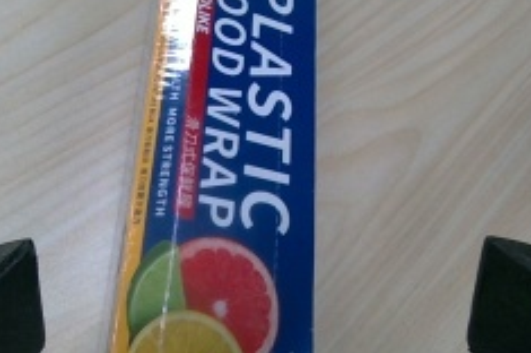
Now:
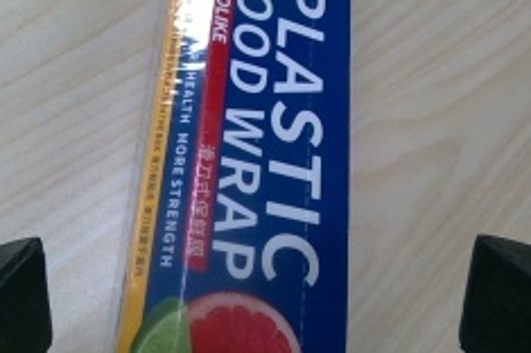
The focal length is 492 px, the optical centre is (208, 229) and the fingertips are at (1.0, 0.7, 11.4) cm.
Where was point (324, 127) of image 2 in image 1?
[292, 105]
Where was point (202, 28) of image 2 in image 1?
[188, 21]
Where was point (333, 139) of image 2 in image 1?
[301, 114]
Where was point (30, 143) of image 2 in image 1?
[35, 128]
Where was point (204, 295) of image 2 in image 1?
[192, 239]
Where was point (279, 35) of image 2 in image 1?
[253, 27]
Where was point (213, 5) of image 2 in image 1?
[197, 2]
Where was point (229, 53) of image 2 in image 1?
[211, 42]
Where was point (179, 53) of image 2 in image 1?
[168, 42]
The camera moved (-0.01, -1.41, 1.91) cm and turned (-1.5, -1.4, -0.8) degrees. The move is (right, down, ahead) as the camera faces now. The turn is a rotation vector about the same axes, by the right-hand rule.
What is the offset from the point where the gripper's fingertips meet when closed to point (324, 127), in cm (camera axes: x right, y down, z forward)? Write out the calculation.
Match in image 1: (292, 105)
Lens distortion: small
Without the rotation = (292, 105) rotated by (1.5, 1.4, 0.8) degrees = (307, 92)
Disparity in y = 92 - 127 = -35 px
Pixels from centre = 92 - 229 = -137 px
Depth = (focal length * move down - pixels from centre * move ahead) / disparity = (492 * (-1.41) - (-137) * 1.91) / (-35) = (-693.72 - (-261.67)) / (-35) = -432.05 / (-35) = 12.3 cm
Right of the camera = (x - centre x) * depth / focal length = (324 - 208) * 12.3 / 492 = 2.9 cm
Down from the camera = (y - centre y) * depth / focal length = (127 - 229) * 12.3 / 492 = -2.6 cm
Offset = (right, down, depth) - fingertips = (2.9, -2.6, 12.3) - (1.0, 0.7, 11.4) = (1.9, -3.3, 0.9) cm
Between the fingers? no
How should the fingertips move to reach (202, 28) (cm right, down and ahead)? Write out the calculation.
Match in image 1: (188, 21)
Lens distortion: small
Without the rotation = (188, 21) rotated by (1.5, 1.4, 0.8) degrees = (203, 6)
Disparity in y = 6 - 28 = -22 px
Pixels from centre = 6 - 229 = -223 px
Depth = (focal length * move down - pixels from centre * move ahead) / disparity = (492 * (-1.41) - (-223) * 1.91) / (-22) = (-693.72 - (-425.93)) / (-22) = -267.79 / (-22) = 12.2 cm
Right of the camera = (x - centre x) * depth / focal length = (202 - 208) * 12.2 / 492 = -0.1 cm
Down from the camera = (y - centre y) * depth / focal length = (28 - 229) * 12.2 / 492 = -5.0 cm
Offset = (right, down, depth) - fingertips = (-0.1, -5.0, 12.2) - (1.0, 0.7, 11.4) = (-1.1, -5.7, 0.8) cm
Between the fingers? no
